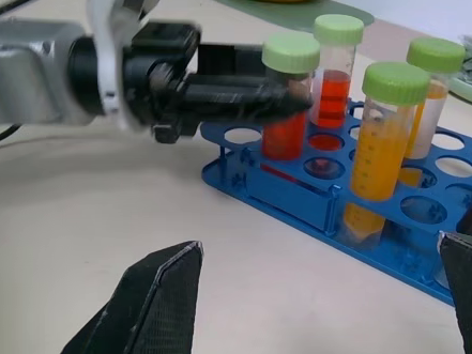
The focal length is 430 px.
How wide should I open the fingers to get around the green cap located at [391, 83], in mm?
33 millimetres wide.
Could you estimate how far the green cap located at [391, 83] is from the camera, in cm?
Looks like 21.6 centimetres.
